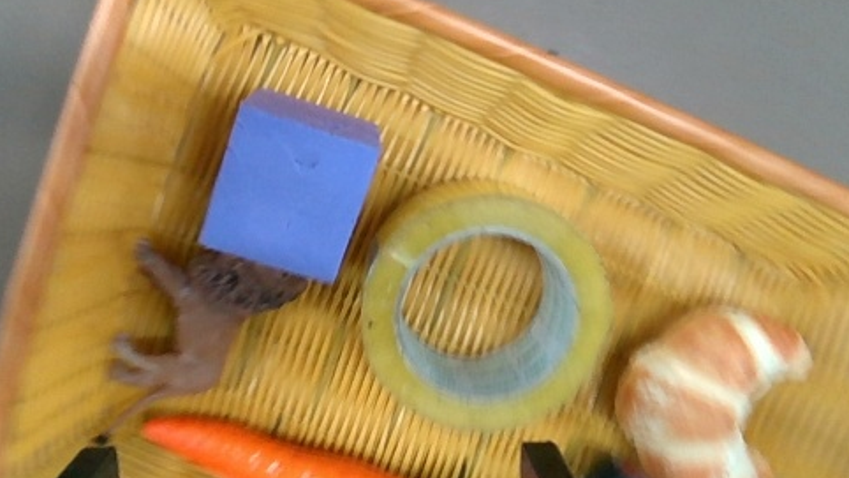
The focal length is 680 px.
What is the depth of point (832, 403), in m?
0.32
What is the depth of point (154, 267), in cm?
31.5
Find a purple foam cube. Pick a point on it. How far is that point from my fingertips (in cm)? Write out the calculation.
Where the fingertips would meet: pixel (322, 454), depth ≈ 16.4 cm
Purple foam cube: pixel (302, 159), depth ≈ 27.5 cm
Ahead = object depth - fingertip depth = 27.5 - 16.4 = 11.1 cm
Right of the fingertips ≈ -1.5 cm
Down from the fingertips ≈ -7.8 cm
Straight-line distance = √(ahead² + right² + down²) = √(11.1² + (-1.5)² + (-7.8)²) = 13.6 cm
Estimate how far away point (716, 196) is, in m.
0.30
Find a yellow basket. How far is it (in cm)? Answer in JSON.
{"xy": [215, 9], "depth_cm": 30.1}
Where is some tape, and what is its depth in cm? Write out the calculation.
Pixel: (501, 388)
Opposite edges: (369, 276), (606, 342)
Size in pixels = √((606 - 369)² + (342 - 276)²) = 246 px
Real size ≈ 11.1 cm
Depth = focal length · real size / size in pixels = 680 · 11.1 / 246 = 30.7 cm
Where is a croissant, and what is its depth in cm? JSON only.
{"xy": [689, 388], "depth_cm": 31.3}
